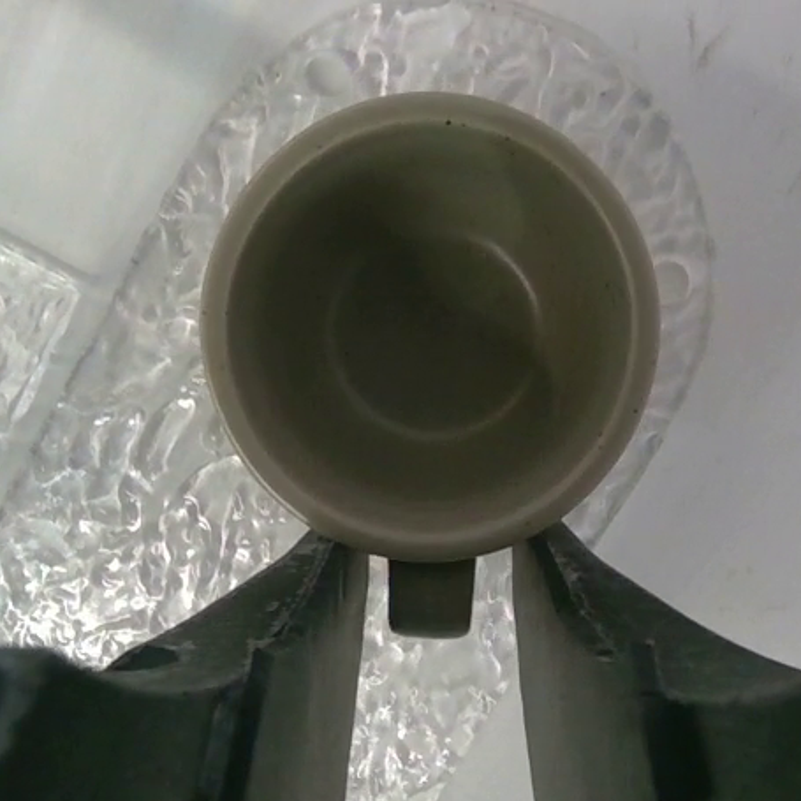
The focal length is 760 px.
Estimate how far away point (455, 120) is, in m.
0.106
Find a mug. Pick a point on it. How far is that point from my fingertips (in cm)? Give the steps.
Where the fingertips would meet: at (441, 509), depth: about 14.9 cm
Mug: at (430, 317), depth: about 14.4 cm
Forward = object depth - fingertip depth = 14.4 - 14.9 = -0.5 cm
Right of the fingertips: about -0.2 cm
Down from the fingertips: about -3.7 cm
Distance = sqrt(forward^2 + right^2 + down^2) = sqrt((-0.5)^2 + (-0.2)^2 + (-3.7)^2) = 3.7 cm
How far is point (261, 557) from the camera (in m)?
0.168
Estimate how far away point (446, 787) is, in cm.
17.5
